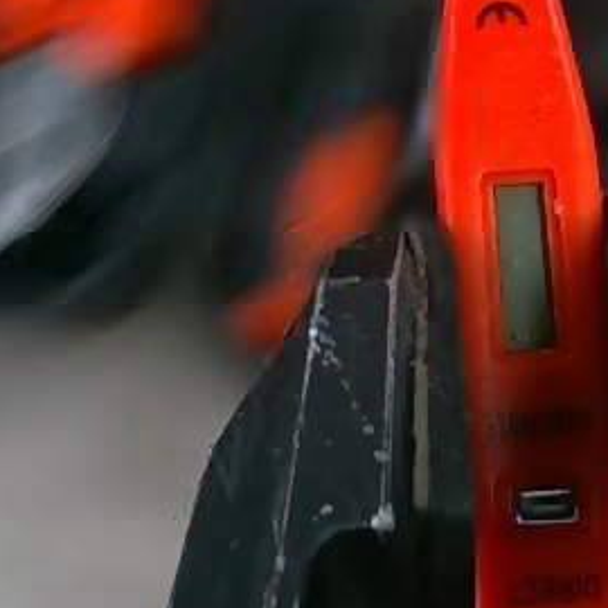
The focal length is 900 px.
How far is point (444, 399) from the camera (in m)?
0.066
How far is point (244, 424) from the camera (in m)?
0.063
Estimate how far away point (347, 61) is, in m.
0.197
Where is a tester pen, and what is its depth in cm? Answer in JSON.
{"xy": [505, 221], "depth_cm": 9.0}
